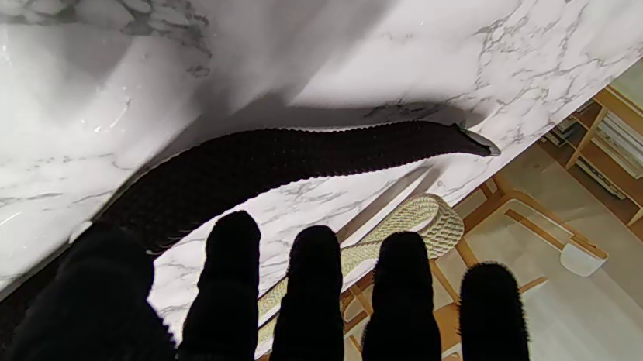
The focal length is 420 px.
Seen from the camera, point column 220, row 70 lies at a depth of 6 inches.
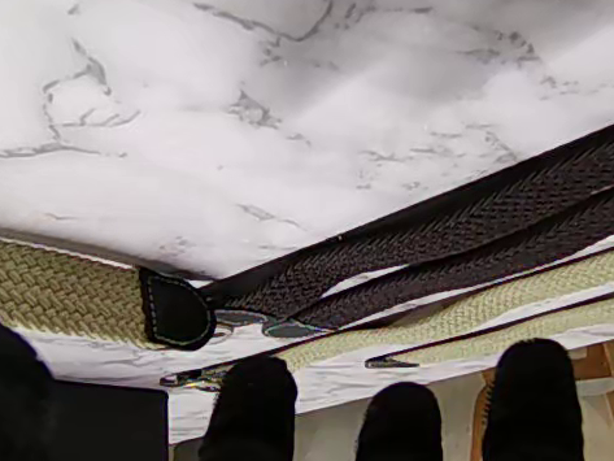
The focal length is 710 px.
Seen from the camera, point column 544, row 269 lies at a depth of 13 inches.
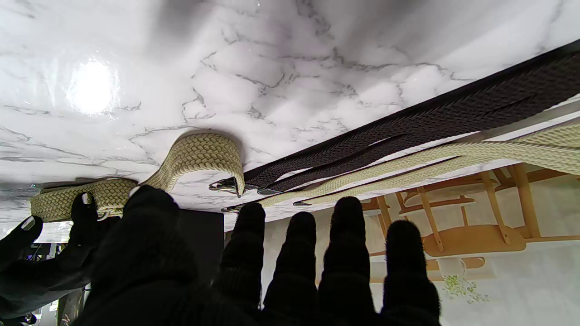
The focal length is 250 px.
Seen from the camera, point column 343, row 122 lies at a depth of 8 inches.
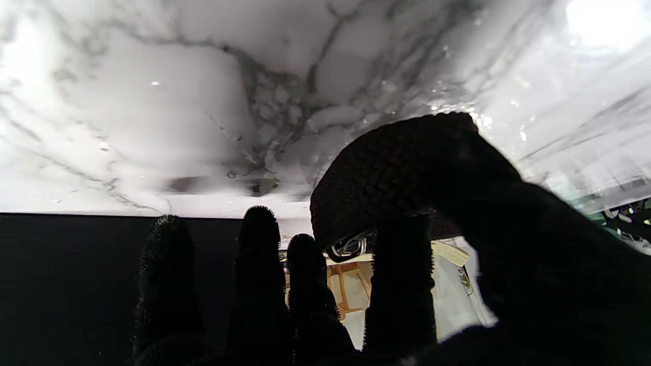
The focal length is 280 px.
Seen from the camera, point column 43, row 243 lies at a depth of 5 inches.
